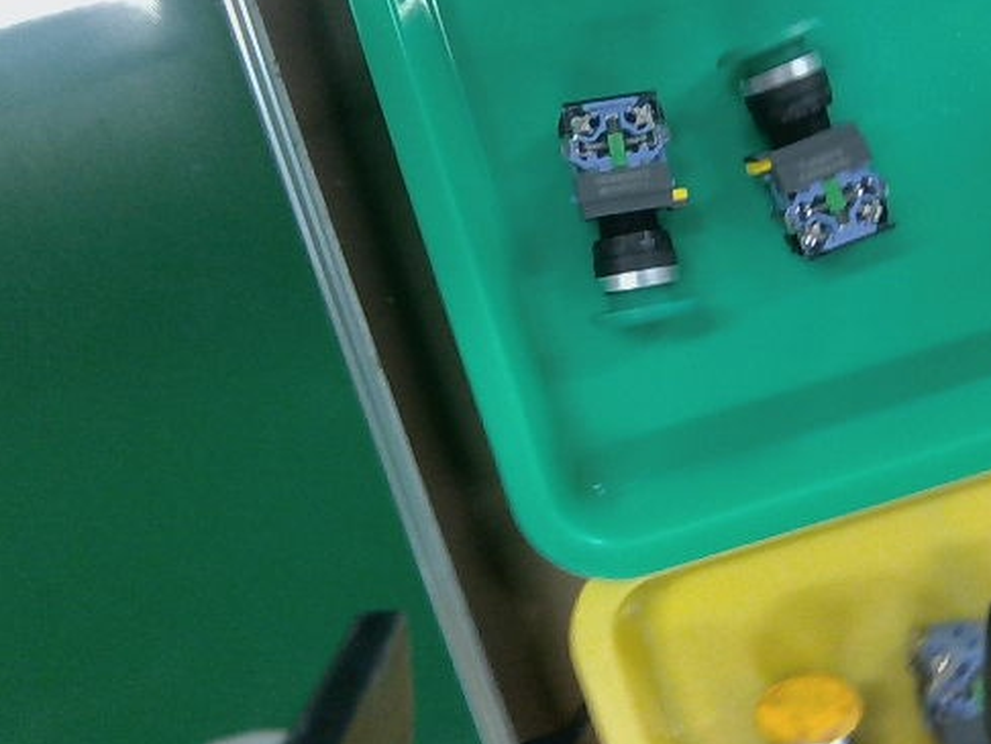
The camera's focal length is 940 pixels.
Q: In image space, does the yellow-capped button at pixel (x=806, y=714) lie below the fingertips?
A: yes
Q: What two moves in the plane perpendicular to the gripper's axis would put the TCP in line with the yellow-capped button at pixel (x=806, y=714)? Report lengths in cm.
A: right: 5.4 cm / down: 11.2 cm
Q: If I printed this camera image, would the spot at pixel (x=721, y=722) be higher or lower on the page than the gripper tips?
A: lower
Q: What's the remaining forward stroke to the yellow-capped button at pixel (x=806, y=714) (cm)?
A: 17.1 cm
